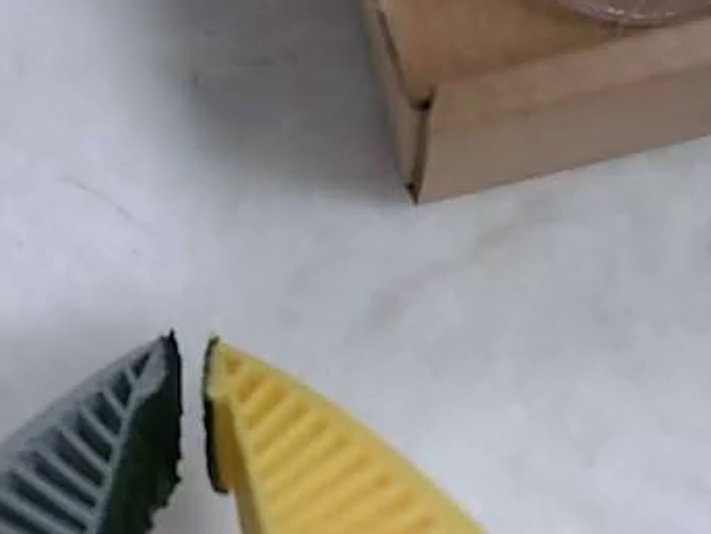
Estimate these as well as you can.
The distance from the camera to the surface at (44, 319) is 16.8 centimetres.
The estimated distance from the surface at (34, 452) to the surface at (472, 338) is 8.3 centimetres.
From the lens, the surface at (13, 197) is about 17.2 centimetres away.
